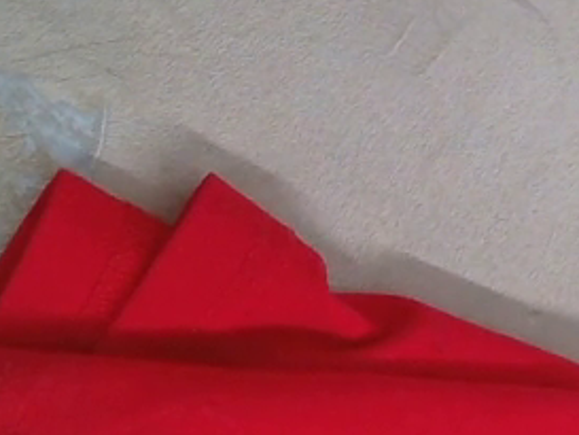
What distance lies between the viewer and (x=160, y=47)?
16.7cm

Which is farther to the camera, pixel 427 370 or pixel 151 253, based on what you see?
pixel 427 370

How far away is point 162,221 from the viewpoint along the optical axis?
165 millimetres

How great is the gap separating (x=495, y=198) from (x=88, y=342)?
99 millimetres

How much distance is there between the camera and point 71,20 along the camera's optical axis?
0.161m

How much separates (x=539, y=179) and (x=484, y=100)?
0.026m

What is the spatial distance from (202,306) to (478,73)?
0.085 m

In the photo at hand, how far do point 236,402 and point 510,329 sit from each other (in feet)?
0.258

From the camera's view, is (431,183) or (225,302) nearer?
(225,302)

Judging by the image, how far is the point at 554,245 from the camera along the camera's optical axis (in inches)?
8.15

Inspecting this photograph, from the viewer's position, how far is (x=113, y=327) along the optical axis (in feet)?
0.521

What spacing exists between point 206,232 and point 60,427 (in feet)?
0.137

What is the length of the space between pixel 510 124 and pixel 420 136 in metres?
0.025

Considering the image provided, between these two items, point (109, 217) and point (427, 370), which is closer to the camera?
point (109, 217)

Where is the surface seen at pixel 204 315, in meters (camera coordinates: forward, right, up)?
(0.162, -0.015, -0.018)

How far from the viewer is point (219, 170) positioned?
0.573 ft

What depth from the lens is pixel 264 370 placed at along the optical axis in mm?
168

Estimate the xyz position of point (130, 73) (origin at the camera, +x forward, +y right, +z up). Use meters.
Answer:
(0.166, -0.030, 0.028)

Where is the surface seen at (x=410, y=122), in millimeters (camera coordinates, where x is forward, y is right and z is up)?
(188, 28, 22)

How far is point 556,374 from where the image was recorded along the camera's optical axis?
196 millimetres

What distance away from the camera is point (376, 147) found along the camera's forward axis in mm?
186
